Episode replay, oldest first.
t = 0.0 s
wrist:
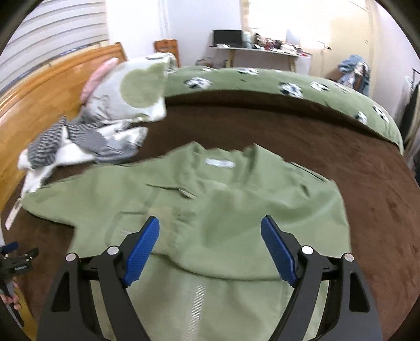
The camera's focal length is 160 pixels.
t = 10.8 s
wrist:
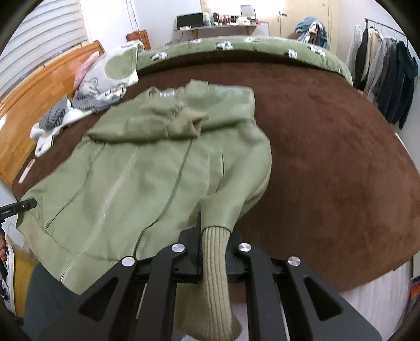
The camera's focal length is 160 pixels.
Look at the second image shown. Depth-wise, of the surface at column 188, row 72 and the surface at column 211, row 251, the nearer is the surface at column 211, row 251.
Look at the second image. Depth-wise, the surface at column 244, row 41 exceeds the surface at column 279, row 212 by 455 millimeters.
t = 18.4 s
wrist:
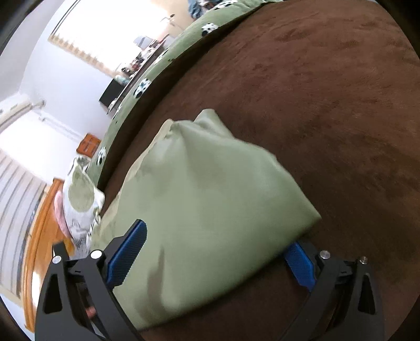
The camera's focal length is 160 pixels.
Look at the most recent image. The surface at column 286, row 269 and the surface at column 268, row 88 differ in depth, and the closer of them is the surface at column 286, row 269.
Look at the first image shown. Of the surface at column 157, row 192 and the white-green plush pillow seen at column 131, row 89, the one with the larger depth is the white-green plush pillow seen at column 131, row 89.
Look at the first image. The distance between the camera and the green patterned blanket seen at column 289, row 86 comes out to 524 millimeters.
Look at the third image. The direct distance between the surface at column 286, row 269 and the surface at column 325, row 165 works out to 77 millimeters.
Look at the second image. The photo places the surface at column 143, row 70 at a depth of 794 millimeters.
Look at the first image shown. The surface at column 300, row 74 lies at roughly 641 millimeters from the camera.
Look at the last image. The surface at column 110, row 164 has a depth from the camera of 682 millimeters.
